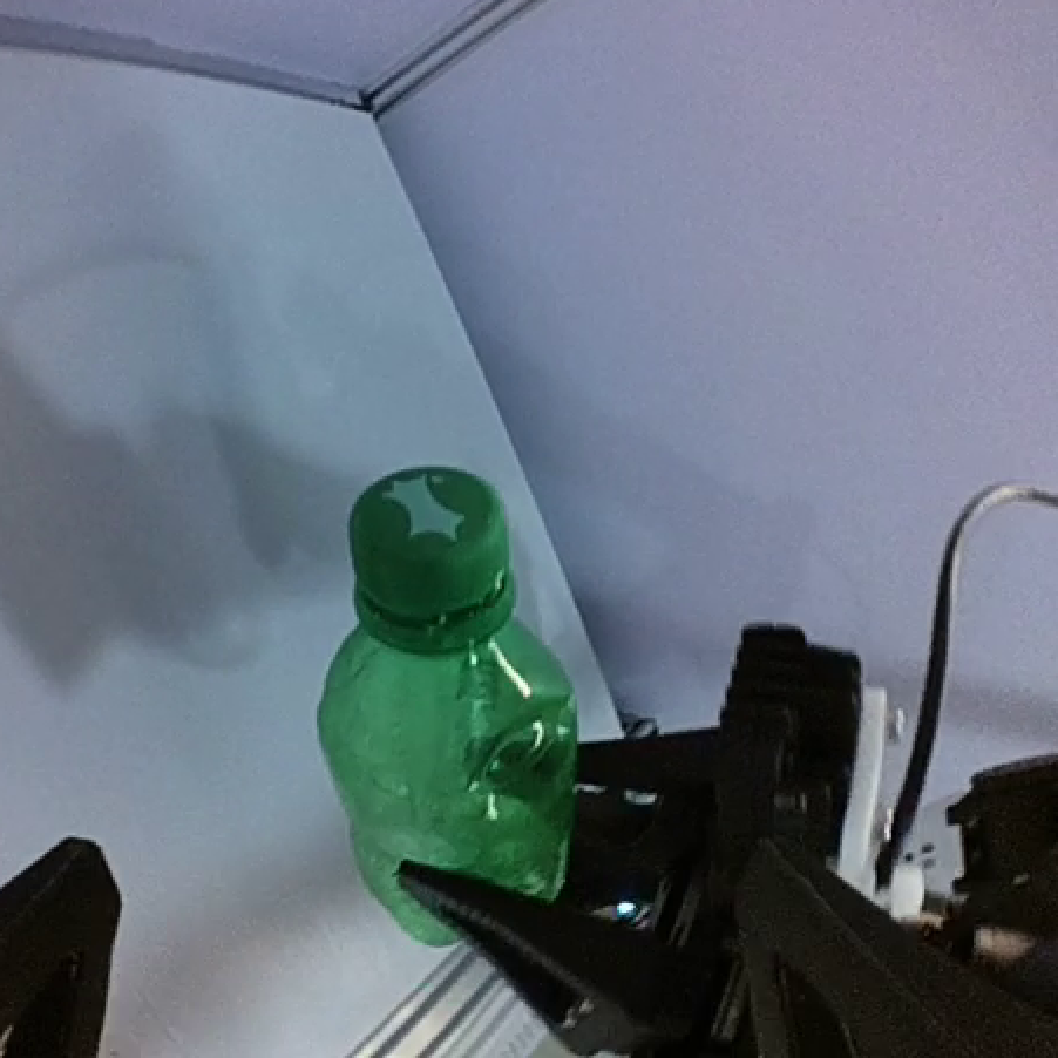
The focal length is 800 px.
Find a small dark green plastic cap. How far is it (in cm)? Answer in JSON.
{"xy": [432, 554], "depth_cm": 14.5}
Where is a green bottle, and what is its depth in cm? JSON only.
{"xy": [446, 707], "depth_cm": 15.8}
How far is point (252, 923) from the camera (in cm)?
39.6
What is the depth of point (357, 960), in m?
0.437
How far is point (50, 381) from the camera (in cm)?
41.3
